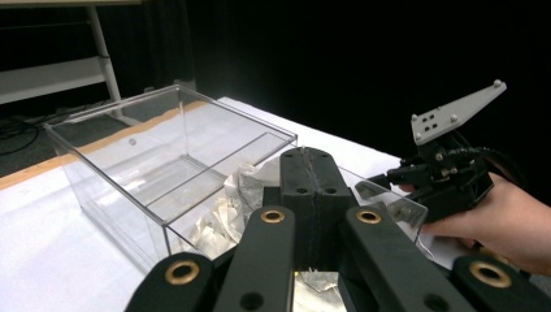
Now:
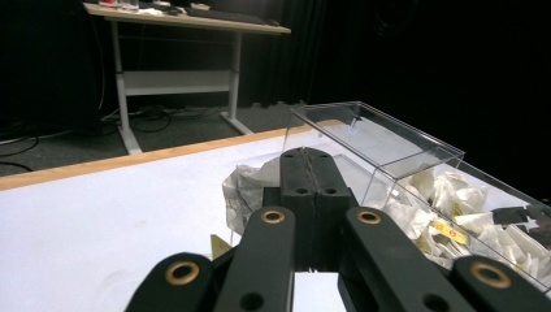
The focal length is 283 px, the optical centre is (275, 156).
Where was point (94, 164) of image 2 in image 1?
out of view
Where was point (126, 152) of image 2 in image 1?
out of view
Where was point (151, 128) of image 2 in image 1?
[11, 147]
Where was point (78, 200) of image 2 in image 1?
out of view
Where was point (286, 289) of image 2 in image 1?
on the gripper
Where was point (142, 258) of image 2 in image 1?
out of view
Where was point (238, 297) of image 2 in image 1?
on the gripper
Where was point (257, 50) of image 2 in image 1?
[129, 25]
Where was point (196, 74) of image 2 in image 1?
[52, 69]
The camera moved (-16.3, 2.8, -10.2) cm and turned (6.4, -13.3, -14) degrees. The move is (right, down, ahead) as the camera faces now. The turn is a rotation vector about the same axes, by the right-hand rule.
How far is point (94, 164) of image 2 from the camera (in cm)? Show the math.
Same point in image 1: out of view, so can't triangulate
Depth: about 41.2 cm
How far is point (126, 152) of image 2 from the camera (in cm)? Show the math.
Same point in image 1: out of view, so can't triangulate
Depth: about 159.7 cm
